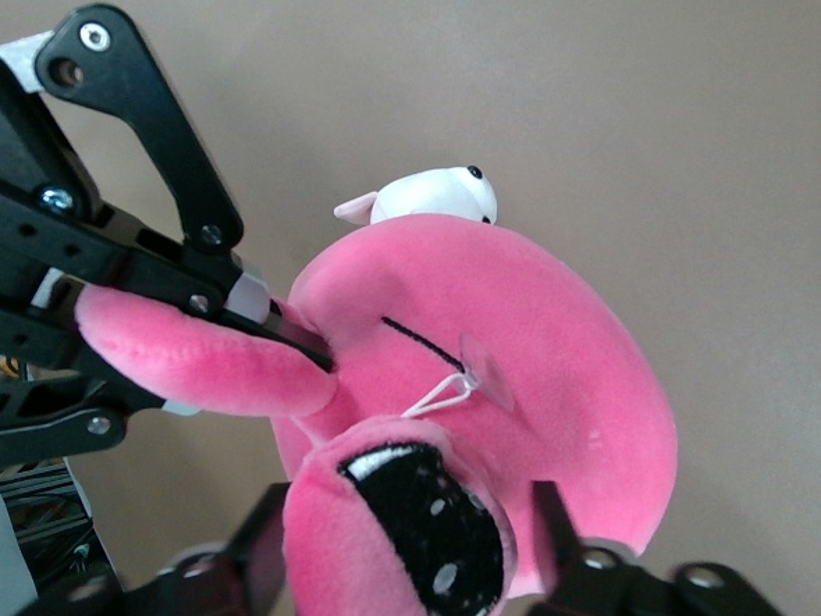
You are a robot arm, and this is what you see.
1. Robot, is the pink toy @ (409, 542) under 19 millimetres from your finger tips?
No
